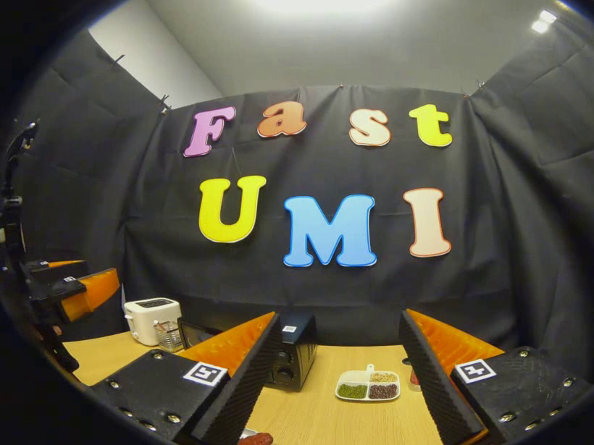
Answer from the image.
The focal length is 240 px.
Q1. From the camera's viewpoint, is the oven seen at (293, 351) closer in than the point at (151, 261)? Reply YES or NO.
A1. YES

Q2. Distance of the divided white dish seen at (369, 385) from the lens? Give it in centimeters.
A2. About 40.4 cm

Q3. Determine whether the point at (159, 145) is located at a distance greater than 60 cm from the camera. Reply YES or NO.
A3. YES

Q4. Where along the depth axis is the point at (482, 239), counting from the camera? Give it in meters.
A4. About 0.640 m

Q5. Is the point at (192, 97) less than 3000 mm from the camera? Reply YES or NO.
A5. YES

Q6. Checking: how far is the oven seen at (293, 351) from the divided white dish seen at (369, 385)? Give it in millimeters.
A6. About 216 mm

